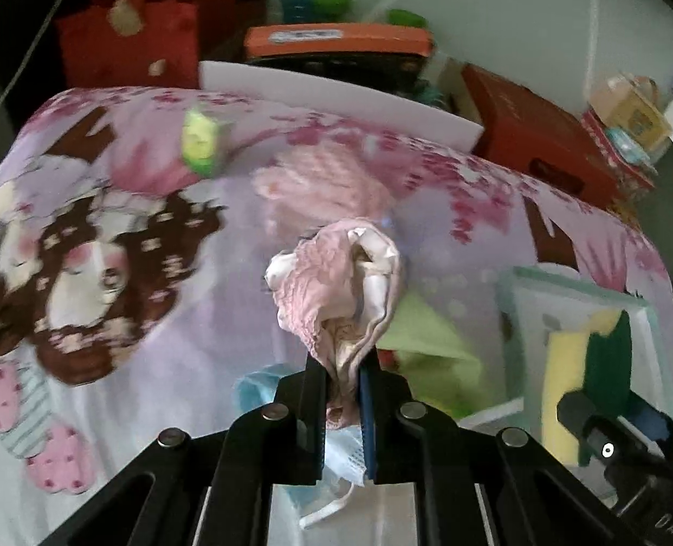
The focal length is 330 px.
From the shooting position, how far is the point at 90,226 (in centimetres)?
23.8

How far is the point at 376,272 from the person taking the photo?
0.105m

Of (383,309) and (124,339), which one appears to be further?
(124,339)

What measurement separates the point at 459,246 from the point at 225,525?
0.324 m

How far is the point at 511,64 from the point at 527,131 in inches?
10.48

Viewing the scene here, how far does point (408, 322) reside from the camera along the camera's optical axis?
222 millimetres

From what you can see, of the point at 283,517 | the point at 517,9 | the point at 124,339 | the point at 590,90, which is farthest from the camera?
the point at 590,90

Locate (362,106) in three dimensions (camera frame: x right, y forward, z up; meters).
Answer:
(0.035, 0.407, 0.223)

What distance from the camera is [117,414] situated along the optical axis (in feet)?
0.583

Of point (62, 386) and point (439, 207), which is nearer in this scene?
point (62, 386)

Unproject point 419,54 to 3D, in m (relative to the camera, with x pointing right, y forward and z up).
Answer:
(0.103, 0.340, 0.270)

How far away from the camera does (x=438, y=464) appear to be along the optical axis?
0.056m

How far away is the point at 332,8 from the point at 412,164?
37.9cm

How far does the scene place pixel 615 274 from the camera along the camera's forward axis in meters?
0.366

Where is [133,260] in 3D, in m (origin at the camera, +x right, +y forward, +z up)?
(-0.165, 0.236, 0.009)

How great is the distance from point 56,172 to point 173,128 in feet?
0.486

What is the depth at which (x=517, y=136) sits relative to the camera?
456mm

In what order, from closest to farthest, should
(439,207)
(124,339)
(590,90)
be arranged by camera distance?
(124,339), (439,207), (590,90)

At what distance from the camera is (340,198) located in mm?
279

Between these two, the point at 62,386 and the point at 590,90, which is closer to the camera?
the point at 62,386

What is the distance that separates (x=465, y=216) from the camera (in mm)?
349

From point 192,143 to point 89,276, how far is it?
0.156 metres

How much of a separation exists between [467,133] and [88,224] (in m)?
0.476
